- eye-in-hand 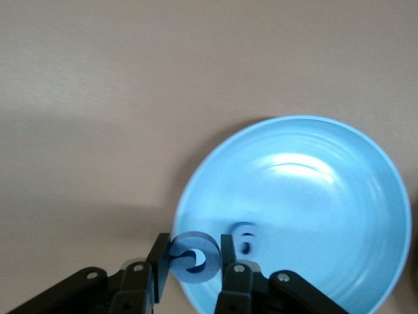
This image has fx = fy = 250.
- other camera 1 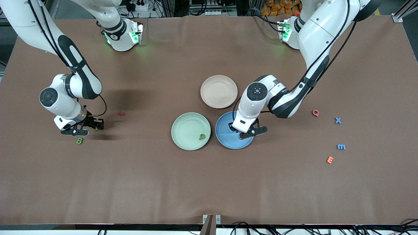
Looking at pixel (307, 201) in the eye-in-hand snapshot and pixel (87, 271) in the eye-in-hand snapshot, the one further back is pixel (307, 201) in the eye-in-hand snapshot.
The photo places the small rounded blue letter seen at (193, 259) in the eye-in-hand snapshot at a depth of 5 in.
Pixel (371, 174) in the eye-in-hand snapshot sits 8 in from the camera.
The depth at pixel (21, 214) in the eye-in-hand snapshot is 7 in.
